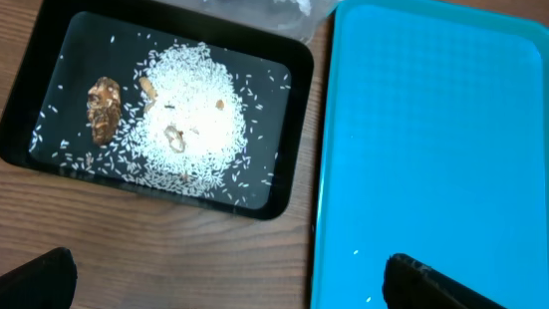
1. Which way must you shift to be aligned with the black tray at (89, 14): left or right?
left
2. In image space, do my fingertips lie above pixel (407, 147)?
no
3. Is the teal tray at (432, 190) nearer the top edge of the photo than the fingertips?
yes
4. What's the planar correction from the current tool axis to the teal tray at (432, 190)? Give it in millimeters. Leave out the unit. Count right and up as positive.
(231, -130)
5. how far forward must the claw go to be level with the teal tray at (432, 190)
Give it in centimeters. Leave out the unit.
24.0
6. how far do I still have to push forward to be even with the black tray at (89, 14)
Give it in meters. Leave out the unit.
0.301
